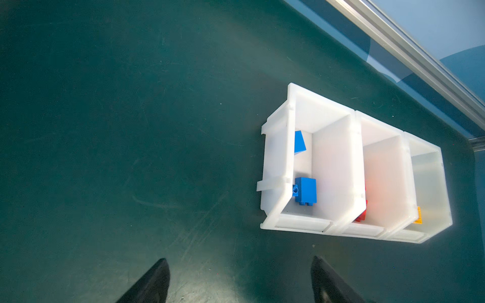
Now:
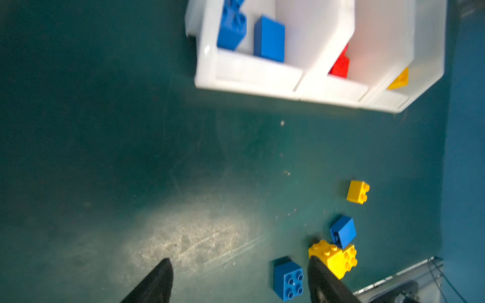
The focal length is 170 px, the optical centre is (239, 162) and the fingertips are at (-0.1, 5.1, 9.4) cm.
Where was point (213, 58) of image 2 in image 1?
[276, 218]
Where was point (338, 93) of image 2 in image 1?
[359, 232]
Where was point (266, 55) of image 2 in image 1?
[306, 212]
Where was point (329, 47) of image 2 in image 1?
[349, 213]
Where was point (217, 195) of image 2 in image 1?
out of view
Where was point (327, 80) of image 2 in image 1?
[349, 226]
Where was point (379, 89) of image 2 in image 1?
[393, 232]
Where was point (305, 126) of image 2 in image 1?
[330, 249]
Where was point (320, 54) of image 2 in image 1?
[343, 215]
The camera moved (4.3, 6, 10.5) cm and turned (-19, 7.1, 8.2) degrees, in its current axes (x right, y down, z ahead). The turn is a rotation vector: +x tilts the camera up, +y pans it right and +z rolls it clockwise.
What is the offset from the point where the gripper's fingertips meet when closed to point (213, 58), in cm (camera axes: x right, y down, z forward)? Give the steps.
Same point in image 1: (276, 218)
Lens distortion: small, but non-square pixels can throw off triangulation
Depth by eye: about 12.7 cm
Right of the camera: about -2.0 cm
Down from the camera: about -7.3 cm
Offset = (right, down, depth) - fingertips = (-2.0, -7.3, 12.7) - (-0.1, 5.1, 9.4) = (-1.9, -12.4, 3.3) cm
Between the fingers? no
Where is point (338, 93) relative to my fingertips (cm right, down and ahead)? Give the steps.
Same point in image 1: (359, 232)
Lens distortion: small, but non-square pixels can throw off triangulation
Depth by eye: about 20.6 cm
Right of the camera: about 12.0 cm
Down from the camera: about -7.8 cm
Offset = (right, down, depth) - fingertips = (12.0, -7.8, 20.6) - (-0.1, 5.1, 9.4) = (12.1, -12.9, 11.2) cm
Between the fingers? no
